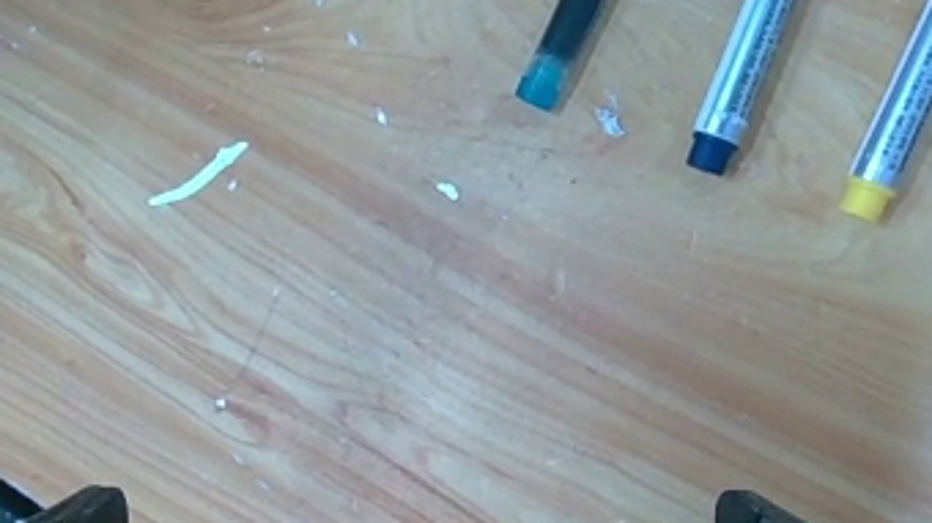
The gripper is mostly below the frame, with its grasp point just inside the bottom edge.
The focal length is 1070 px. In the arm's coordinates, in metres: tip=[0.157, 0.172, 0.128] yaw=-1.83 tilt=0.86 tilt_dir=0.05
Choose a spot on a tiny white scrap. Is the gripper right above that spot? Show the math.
Tiny white scrap: at (204, 173)
Where the gripper would land: (560, 423)
Gap right in the picture ≈ -0.099 m
Gap up in the picture ≈ 0.064 m
Picture right, in the arm's axes = (cos(yaw), sin(yaw)) = (cos(-1.83), sin(-1.83)) = (-0.256, -0.967)
Picture up, in the arm's axes = (-sin(yaw), cos(yaw)) = (0.967, -0.256)
Move = gap right * picture right + gap up * picture up = -0.099 * (-0.256, -0.967) + 0.064 * (0.967, -0.256) = (0.087, 0.079) m
Goal = tip + move = (0.157, 0.172) + (0.087, 0.079) = (0.244, 0.251) m
Distance to move = sqrt(0.087^2 + 0.079^2) = 0.118 m
Lined up (within 0.02 m)? 0.118 >= 0.02, so no
